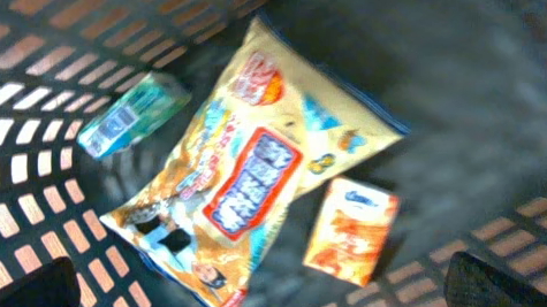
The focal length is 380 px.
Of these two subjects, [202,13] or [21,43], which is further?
[202,13]

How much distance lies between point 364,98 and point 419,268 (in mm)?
135

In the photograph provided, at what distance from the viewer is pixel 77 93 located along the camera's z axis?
249 millimetres

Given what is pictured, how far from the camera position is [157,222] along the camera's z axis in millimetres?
244

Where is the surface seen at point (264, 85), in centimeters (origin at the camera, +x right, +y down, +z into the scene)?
(-0.6, -4.4, 23.9)

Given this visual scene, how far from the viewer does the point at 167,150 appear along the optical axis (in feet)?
1.029

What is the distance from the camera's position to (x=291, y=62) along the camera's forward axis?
245mm

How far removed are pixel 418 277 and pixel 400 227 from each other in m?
0.045

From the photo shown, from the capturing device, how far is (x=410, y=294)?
0.871 feet

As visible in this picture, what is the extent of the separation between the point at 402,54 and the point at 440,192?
0.114m

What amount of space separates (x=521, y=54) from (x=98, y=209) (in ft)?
1.155

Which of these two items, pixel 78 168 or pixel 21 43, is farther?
pixel 78 168

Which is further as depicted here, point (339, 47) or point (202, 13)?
point (339, 47)

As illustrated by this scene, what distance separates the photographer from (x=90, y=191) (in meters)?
0.311

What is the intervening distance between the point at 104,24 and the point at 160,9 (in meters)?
0.033

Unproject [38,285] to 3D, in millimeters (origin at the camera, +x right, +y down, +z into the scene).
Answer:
(-50, 28, 79)

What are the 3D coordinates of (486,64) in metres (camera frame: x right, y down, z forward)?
(0.161, -0.067, 0.282)

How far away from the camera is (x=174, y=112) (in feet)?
0.932

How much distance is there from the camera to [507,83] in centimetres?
28.3

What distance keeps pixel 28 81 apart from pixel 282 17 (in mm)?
180

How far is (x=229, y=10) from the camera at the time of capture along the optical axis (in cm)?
25.5

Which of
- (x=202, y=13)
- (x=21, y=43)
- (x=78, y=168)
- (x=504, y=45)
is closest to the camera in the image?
(x=21, y=43)

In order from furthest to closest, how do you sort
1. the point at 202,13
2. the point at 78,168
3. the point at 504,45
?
1. the point at 78,168
2. the point at 504,45
3. the point at 202,13
